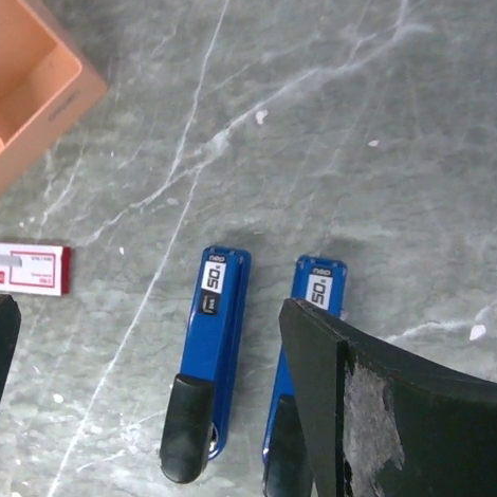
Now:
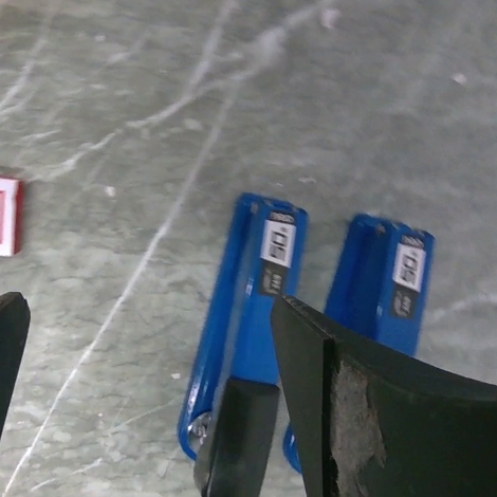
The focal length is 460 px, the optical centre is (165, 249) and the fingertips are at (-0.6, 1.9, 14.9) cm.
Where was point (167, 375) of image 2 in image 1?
[166, 386]
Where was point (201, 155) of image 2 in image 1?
[179, 222]
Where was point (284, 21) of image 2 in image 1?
[229, 125]
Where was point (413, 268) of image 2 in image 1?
[322, 292]
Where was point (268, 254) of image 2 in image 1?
[206, 284]
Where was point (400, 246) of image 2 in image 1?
[311, 276]
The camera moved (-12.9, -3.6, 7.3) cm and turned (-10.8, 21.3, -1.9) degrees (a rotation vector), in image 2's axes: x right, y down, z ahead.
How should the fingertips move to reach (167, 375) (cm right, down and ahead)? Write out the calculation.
In image 1: (166, 386)
Lens distortion: small
Without the rotation = (166, 386) rotated by (10.8, -21.3, 1.9) degrees = (-14, 298)
Parallax in x = -14 - 167 = -181 px
Pixels from centre = -14 - 165 = -179 px
Depth = (focal length × move right - pixels from centre × move ahead) / parallax = (460 × (-12.9) - (-179) × 7.3) / (-181) = (-5934 - (-1306.7)) / (-181) = -4627.3 / (-181) = 25.6 cm
Right of the camera = (x - centre x) × depth / focal length = (167 - 165) × 25.6 / 460 = 0.1 cm
Down from the camera = (y - centre y) × depth / focal length = (375 - 249) × 25.6 / 460 = 7.0 cm
Offset = (right, down, depth) - fingertips = (0.1, 7.0, 25.6) - (-0.6, 1.9, 14.9) = (0.7, 5.1, 10.7) cm
Between the fingers? no
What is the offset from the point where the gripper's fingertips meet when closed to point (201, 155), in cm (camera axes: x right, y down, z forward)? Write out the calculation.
In image 1: (179, 222)
Lens distortion: small
Without the rotation = (179, 222) rotated by (10.8, -21.3, 1.9) degrees = (1, 125)
Parallax in x = 1 - 201 = -200 px
Pixels from centre = 1 - 165 = -164 px
Depth = (focal length × move right - pixels from centre × move ahead) / parallax = (460 × (-12.9) - (-164) × 7.3) / (-200) = (-5934 - (-1197.2)) / (-200) = -4736.8 / (-200) = 23.7 cm
Right of the camera = (x - centre x) × depth / focal length = (201 - 165) × 23.7 / 460 = 1.9 cm
Down from the camera = (y - centre y) × depth / focal length = (155 - 249) × 23.7 / 460 = -4.8 cm
Offset = (right, down, depth) - fingertips = (1.9, -4.8, 23.7) - (-0.6, 1.9, 14.9) = (2.5, -6.7, 8.8) cm
Between the fingers? no
